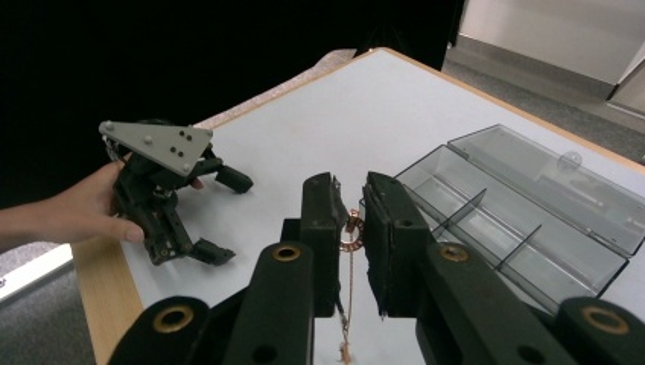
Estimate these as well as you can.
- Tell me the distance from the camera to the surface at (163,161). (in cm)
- 26.6 centimetres
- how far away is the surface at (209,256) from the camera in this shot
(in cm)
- 31.5 centimetres
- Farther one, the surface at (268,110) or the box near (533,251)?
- the surface at (268,110)
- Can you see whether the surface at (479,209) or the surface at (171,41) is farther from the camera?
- the surface at (171,41)
